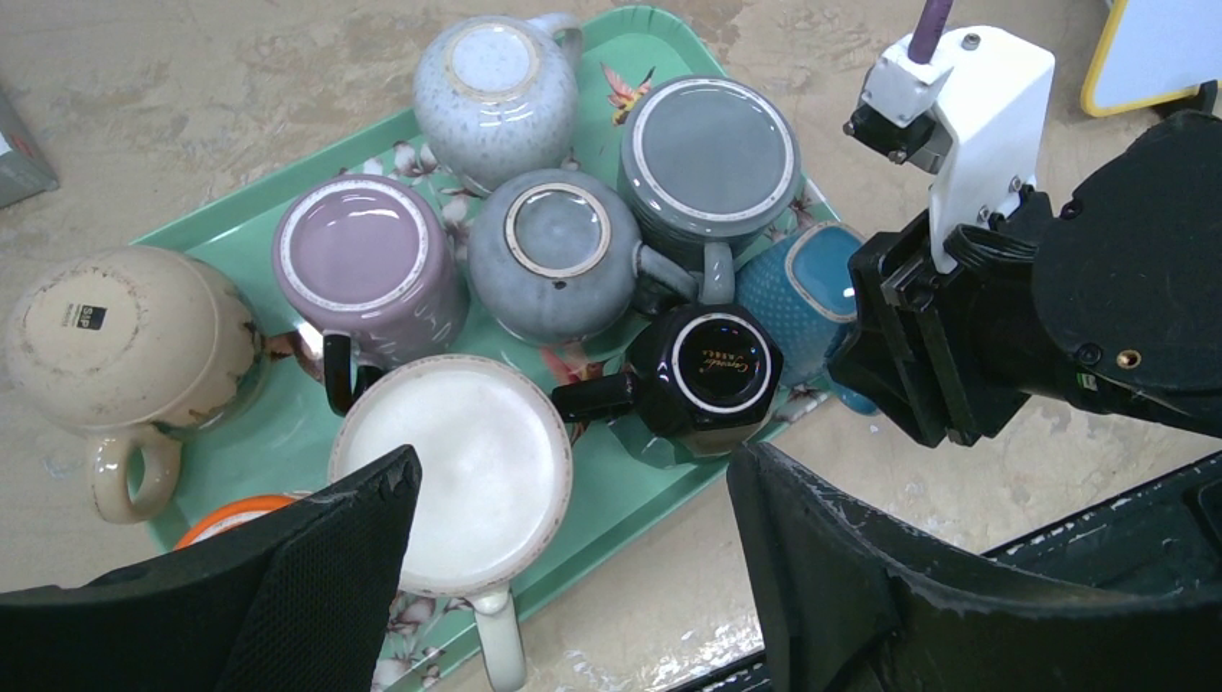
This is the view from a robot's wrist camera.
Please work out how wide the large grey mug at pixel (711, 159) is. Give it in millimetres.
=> 92mm
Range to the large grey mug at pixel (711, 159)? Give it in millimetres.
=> 342mm
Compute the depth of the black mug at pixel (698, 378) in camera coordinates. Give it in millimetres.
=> 282mm
